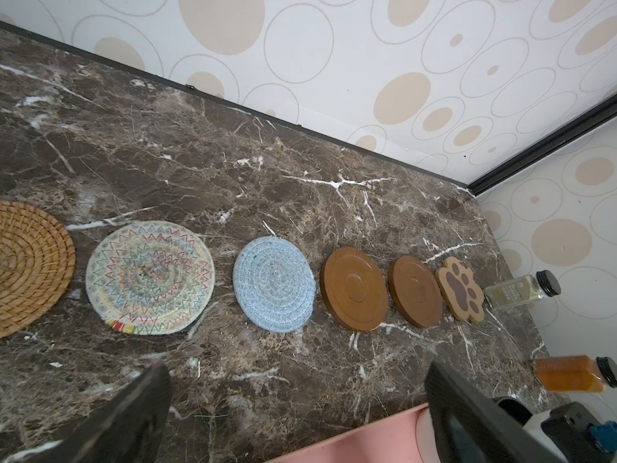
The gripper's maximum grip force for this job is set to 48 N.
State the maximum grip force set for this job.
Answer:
The maximum grip force is set to 48 N.
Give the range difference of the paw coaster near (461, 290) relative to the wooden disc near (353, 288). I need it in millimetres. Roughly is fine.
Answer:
The paw coaster near (461, 290) is 134 mm farther back.
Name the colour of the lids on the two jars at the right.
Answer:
Black
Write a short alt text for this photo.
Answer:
A row of round mats and coasters lies on a dark marbled surface beside a patterned wall, with two jars at the right.
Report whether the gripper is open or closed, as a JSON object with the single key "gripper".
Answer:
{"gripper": "open"}
